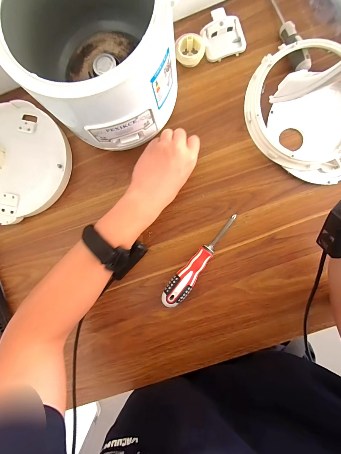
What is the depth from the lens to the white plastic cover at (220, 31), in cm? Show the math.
Edge pixels: (213, 9), (228, 57)
True span parallel to the image plane ≈ 8.8 cm
Apparent span = sqrt((228 - 213)^2 + (57 - 9)^2) = 50 px
Focal length ≈ 220 px
Distance = focal length * true span / apparent span = 220 * 8.8 / 50 = 38.7 cm
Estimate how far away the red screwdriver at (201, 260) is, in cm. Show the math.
Edge pixels: (234, 214), (165, 306)
True span parallel to the image plane ≈ 19.1 cm
Apparent span = sqrt((234 - 165)^2 + (306 - 214)^2) = 115 px
Distance = focal length * true span / apparent span = 220 * 19.1 / 115 = 36.5 cm
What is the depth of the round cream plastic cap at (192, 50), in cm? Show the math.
Edge pixels: (190, 33), (190, 68)
True span parallel to the image plane ≈ 6.2 cm
Apparent span = 68 - 33 = 35 px
Distance = focal length * true span / apparent span = 220 * 6.2 / 35 = 39.0 cm
